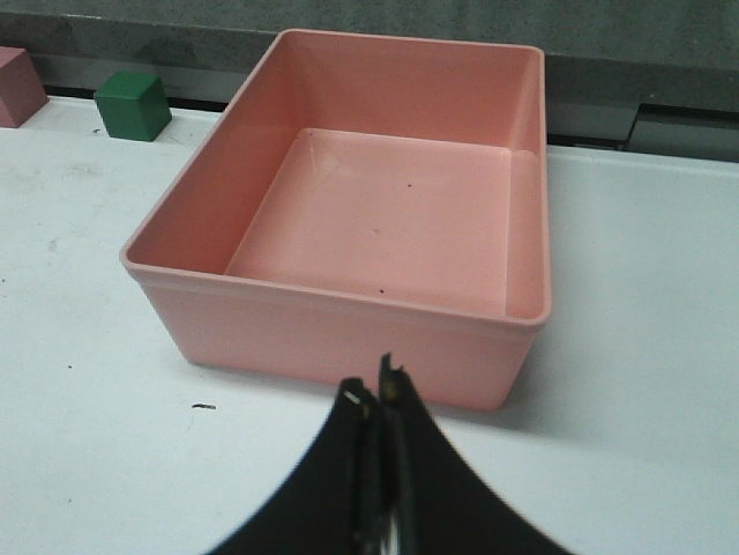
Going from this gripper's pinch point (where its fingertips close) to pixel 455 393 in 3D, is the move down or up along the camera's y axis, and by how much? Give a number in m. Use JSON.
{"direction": "down", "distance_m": 0.048}

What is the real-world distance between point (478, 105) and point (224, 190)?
259 millimetres

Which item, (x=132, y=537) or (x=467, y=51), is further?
(x=467, y=51)

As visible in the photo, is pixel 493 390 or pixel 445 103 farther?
pixel 445 103

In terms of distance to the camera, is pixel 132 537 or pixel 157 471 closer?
pixel 132 537

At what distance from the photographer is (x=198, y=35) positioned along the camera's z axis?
0.56 metres

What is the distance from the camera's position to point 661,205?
1.668ft

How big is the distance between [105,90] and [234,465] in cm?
40.7

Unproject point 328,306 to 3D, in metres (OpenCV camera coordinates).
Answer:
(-0.021, 0.023, 0.310)

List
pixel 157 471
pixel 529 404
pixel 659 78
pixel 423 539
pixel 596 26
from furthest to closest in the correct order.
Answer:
pixel 596 26
pixel 659 78
pixel 529 404
pixel 157 471
pixel 423 539

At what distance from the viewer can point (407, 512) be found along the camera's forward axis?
0.07 metres

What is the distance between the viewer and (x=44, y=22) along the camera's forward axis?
58.6 cm

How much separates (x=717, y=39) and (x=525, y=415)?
1.344ft

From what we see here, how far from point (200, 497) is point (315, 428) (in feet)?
0.25

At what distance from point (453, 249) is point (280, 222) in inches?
5.90

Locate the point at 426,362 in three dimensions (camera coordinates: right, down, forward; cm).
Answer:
(3.5, 5.7, 33.3)

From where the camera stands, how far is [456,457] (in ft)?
0.27

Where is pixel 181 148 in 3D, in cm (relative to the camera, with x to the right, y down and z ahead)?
(-18.7, -11.7, 57.8)

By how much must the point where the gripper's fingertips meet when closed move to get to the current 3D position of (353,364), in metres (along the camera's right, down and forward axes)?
(-0.011, 0.030, 0.236)

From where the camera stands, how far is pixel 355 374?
36.1 cm

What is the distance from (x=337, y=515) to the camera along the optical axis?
69 millimetres

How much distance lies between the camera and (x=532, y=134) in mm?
447

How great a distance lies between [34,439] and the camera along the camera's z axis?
14.00 inches

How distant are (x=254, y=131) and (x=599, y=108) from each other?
32.8 cm

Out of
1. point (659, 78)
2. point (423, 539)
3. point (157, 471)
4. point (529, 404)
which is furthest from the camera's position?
point (659, 78)

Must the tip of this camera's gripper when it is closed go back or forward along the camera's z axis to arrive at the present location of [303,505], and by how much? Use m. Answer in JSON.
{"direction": "back", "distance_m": 0.045}

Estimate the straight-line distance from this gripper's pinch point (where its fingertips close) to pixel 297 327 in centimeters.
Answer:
22.1
